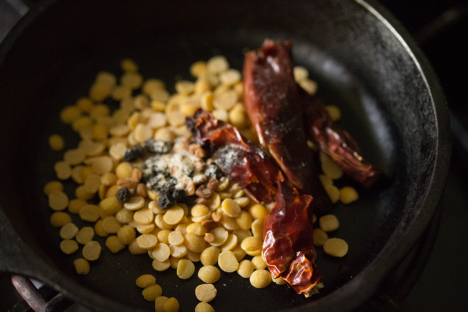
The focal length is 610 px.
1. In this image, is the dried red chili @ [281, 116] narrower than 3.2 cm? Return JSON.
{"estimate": true}
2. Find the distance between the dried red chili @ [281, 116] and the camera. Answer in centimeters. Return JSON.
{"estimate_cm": 16.7}
